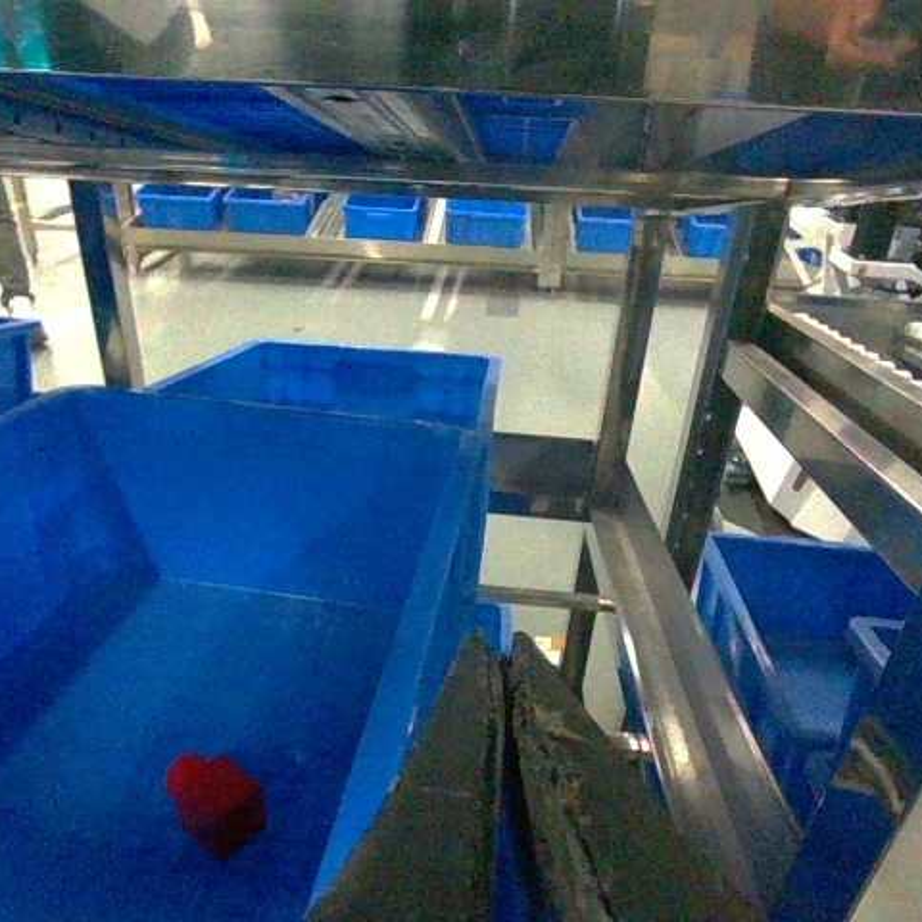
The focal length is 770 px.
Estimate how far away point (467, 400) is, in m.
1.011
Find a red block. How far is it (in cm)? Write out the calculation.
Pixel: (218, 798)
Endpoints: (178, 762), (252, 836)
Size in pixels = sqrt((252 - 178)^2 + (836 - 762)^2) = 105 px
Physical size: about 5.8 cm
Depth = focal length * physical size / size in pixels = 770 * 5.8 / 105 = 42.5 cm
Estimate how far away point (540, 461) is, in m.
1.038
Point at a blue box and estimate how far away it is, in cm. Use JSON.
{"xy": [112, 584], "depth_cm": 63.2}
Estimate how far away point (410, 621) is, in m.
0.336
